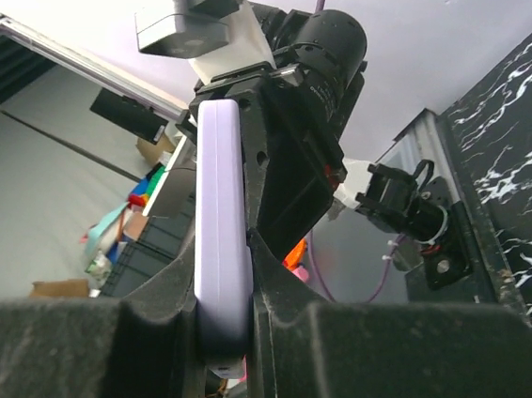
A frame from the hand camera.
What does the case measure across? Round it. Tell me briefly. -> About 1 cm across.
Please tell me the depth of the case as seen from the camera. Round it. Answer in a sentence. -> That's 8 cm.
